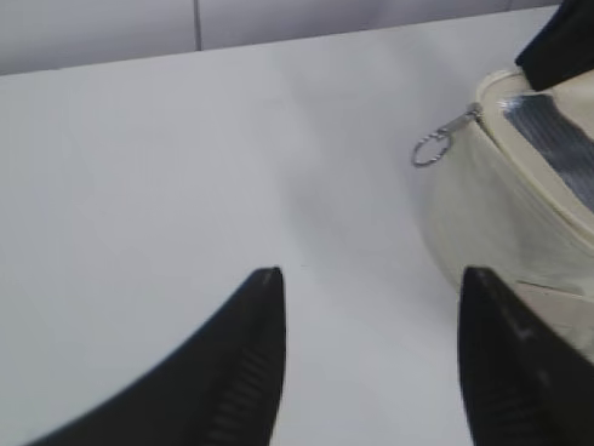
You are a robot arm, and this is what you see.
> would 0.2m of forward travel leave the gripper short of the bag at pixel x=553, y=229
No
> how much left or right till im lined up with the bag at pixel x=553, y=229
Answer in m. No need to be exact.
0.09 to the right
